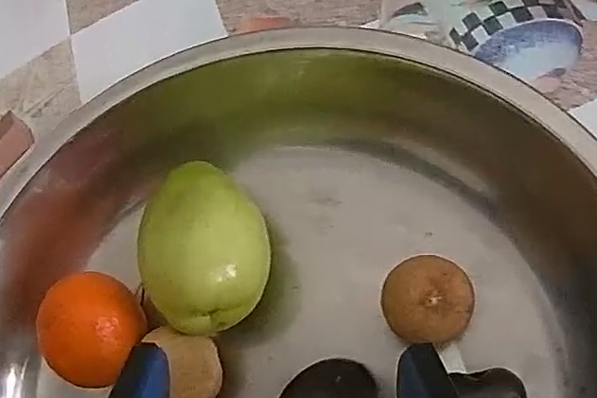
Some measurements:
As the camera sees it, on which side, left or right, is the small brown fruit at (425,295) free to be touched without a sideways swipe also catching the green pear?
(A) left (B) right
B

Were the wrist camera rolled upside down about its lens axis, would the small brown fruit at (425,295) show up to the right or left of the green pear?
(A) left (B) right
A

